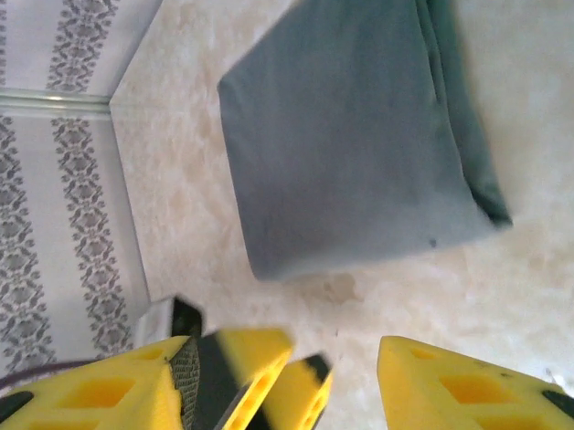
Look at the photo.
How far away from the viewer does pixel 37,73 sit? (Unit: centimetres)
63.9
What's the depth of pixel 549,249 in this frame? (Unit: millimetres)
197
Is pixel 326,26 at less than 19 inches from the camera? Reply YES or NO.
YES
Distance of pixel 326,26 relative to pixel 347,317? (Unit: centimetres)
23.6
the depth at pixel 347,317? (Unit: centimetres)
31.6
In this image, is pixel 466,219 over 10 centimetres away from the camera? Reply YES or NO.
YES
